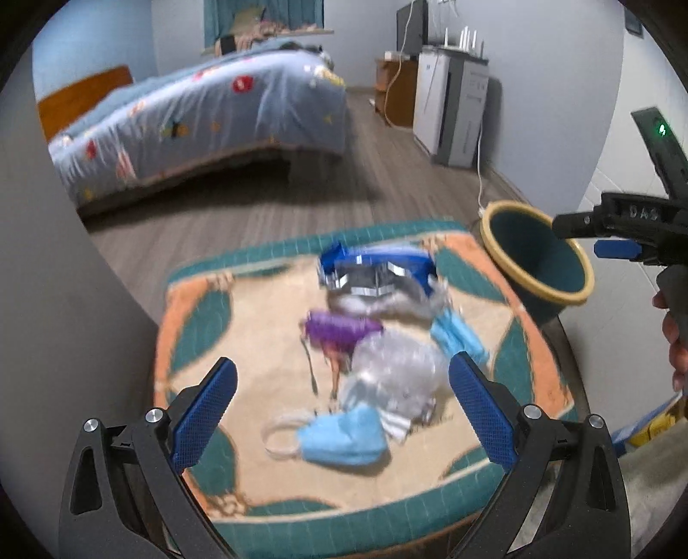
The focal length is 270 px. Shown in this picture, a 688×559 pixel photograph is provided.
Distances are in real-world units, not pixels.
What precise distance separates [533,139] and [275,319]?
1.084 m

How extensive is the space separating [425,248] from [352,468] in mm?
315

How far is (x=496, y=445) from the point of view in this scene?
2.49 inches

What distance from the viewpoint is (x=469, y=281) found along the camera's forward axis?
35.3 centimetres

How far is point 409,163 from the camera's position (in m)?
1.147

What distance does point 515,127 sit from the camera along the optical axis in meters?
0.799

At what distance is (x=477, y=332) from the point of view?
11.93 inches

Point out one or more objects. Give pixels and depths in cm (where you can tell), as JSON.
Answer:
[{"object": "blue patterned quilt", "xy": [206, 107], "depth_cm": 68.8}, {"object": "white appliance", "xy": [455, 112], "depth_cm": 94.1}, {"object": "grey panel", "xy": [64, 301]}, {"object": "blue wrapper", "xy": [374, 259], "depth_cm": 31.4}, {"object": "purple wrapper", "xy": [339, 329], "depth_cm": 29.2}, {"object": "bin", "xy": [537, 258], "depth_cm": 49.2}]

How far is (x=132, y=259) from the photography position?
744 millimetres

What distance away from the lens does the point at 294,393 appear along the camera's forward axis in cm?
26.6

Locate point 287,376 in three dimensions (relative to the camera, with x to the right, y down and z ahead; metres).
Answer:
(-0.065, 0.104, 0.278)

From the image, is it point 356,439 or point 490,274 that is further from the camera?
point 490,274

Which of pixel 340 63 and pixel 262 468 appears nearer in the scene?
pixel 262 468

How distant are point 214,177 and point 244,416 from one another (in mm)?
1174

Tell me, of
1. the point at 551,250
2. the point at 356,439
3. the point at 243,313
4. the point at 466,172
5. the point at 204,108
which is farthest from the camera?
the point at 466,172

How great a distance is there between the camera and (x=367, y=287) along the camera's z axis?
0.329 meters

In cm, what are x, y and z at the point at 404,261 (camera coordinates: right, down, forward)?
(7.0, -2.7, 30.8)

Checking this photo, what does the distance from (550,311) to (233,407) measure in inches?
18.93
